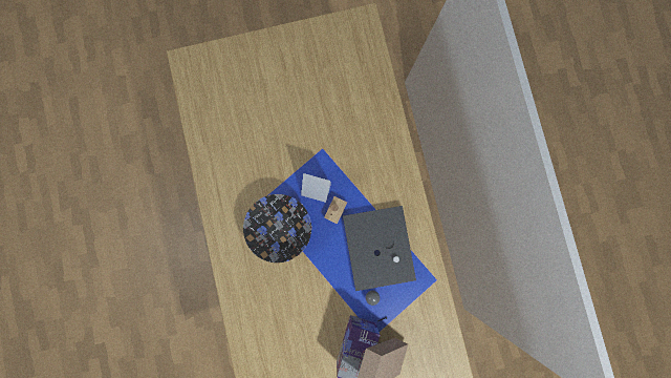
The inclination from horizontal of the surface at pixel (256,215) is 45°.
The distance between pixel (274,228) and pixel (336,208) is 7.3 inches.
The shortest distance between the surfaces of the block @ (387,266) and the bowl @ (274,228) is 3.7 inches.
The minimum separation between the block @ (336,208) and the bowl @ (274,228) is 1.9 inches.
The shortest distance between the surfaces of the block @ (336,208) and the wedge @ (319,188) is 0.6 inches.
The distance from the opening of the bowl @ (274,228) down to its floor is 1.9 inches.
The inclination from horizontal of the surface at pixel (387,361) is 60°.
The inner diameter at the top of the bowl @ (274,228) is 7.1 inches.
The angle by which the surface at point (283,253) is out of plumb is 45°.
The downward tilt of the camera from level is 85°.
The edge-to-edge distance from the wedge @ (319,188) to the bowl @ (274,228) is 1.6 inches.
